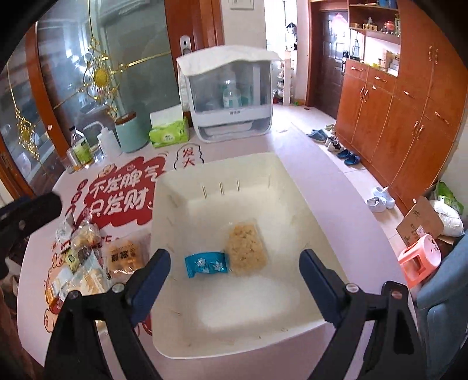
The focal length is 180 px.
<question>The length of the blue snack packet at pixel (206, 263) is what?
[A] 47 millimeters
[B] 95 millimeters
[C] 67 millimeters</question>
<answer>[C]</answer>
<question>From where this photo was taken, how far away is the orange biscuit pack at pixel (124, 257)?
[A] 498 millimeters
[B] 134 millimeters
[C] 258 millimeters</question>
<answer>[C]</answer>
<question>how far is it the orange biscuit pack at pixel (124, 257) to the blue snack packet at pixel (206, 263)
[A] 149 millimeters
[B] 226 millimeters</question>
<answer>[A]</answer>
